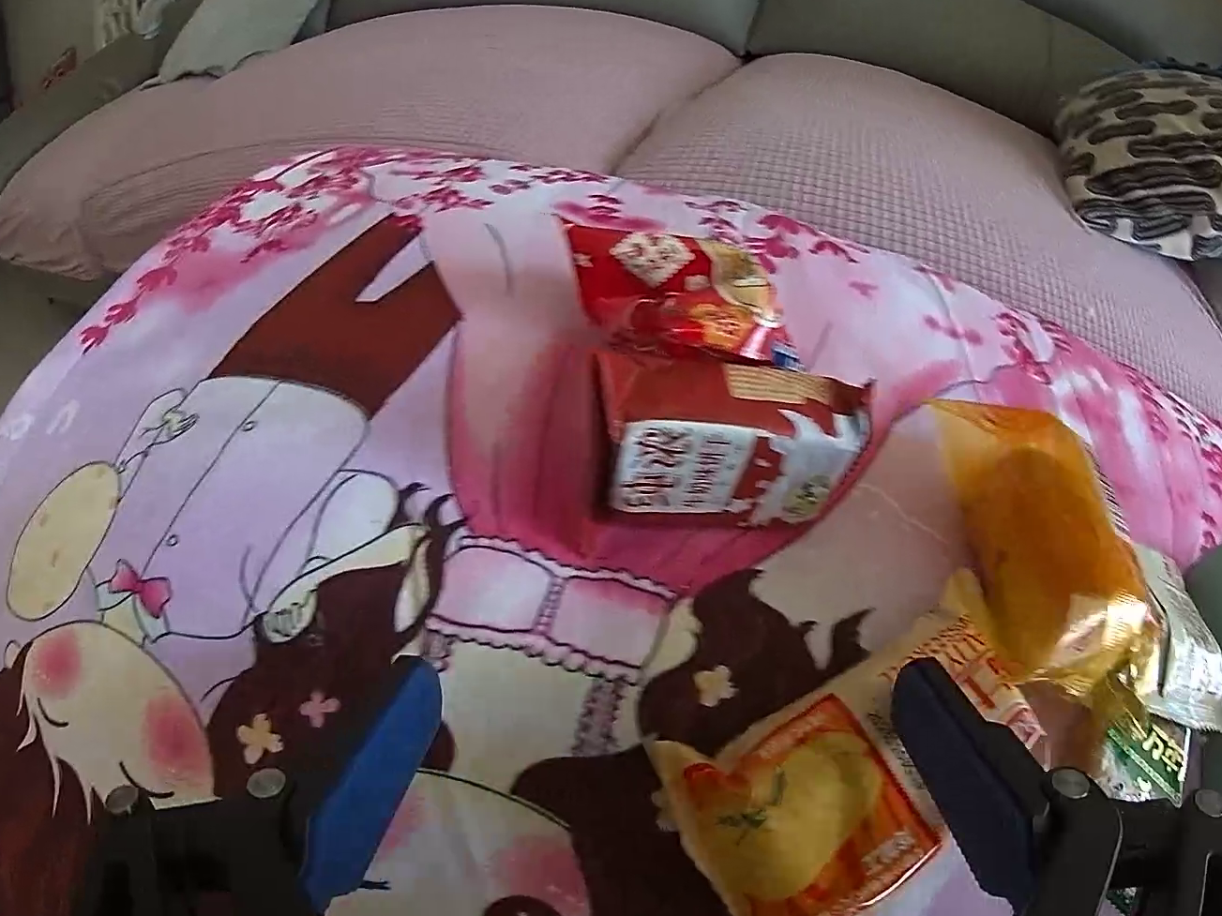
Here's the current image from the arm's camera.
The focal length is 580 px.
(1) Please say whether the red milk-biscuit packet at (735, 443) is narrow enough for gripper fingers that open to 0.1 meters.
Solution: Yes
(2) Image question: is the red milk-biscuit packet at (735, 443) up or down from the yellow cake packet at (813, 816)?
Solution: Up
